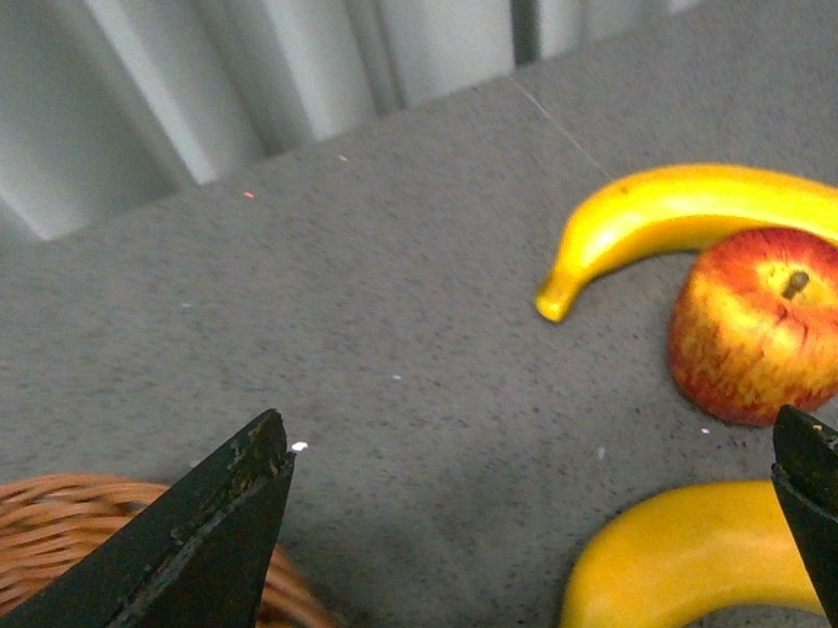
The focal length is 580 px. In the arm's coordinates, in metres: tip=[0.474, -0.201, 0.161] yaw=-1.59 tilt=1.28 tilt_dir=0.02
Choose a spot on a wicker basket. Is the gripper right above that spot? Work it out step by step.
Wicker basket: pixel (56, 517)
Where the gripper would land: (533, 621)
Error right in the image ≈ -0.140 m
Error up in the image ≈ 0.014 m
Image right, in the arm's axes = (cos(yaw), sin(yaw)) = (cos(-1.59), sin(-1.59)) = (-0.019, -1.000)
Image up, in the arm's axes = (-sin(yaw), cos(yaw)) = (1.000, -0.019)
Move = error right × image right + error up × image up = -0.140 × (-0.019, -1.000) + 0.014 × (1.000, -0.019) = (0.017, 0.140) m
New position = tip + move = (0.474, -0.201) + (0.017, 0.140) = (0.491, -0.061) m
Length of the move = √(0.017² + 0.140²) = 0.141 m
Lined up (within 0.02 m)? 0.141 ≥ 0.02, so no
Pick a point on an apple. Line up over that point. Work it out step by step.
Apple: pixel (778, 315)
Where the gripper would land: (533, 621)
Error right in the image ≈ 0.090 m
Error up in the image ≈ 0.075 m
Image right, in the arm's axes = (cos(yaw), sin(yaw)) = (cos(-1.59), sin(-1.59)) = (-0.019, -1.000)
Image up, in the arm's axes = (-sin(yaw), cos(yaw)) = (1.000, -0.019)
Move = error right × image right + error up × image up = 0.090 × (-0.019, -1.000) + 0.075 × (1.000, -0.019) = (0.073, -0.091) m
New position = tip + move = (0.474, -0.201) + (0.073, -0.091) = (0.547, -0.292) m
Length of the move = √(0.073² + (-0.091)²) = 0.117 m
Lined up before moving (within 0.02 m)? 0.117 ≥ 0.02, so no
